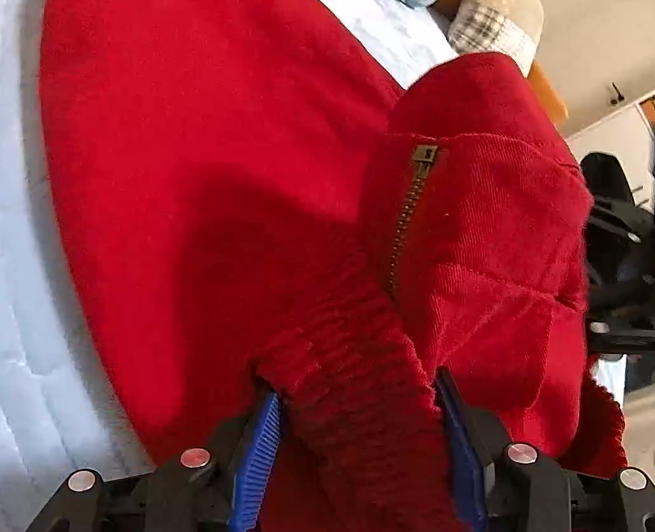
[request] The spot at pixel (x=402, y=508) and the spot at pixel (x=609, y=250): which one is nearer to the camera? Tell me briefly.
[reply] Should be the spot at pixel (x=402, y=508).
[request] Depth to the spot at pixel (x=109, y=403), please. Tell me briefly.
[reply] The depth is 10.9 cm.
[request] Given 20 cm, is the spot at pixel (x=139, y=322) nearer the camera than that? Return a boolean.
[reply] true
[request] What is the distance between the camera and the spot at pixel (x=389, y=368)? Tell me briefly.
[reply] Roughly 10.1 cm from the viewpoint.
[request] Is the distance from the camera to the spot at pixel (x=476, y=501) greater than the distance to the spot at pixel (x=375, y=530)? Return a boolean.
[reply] false
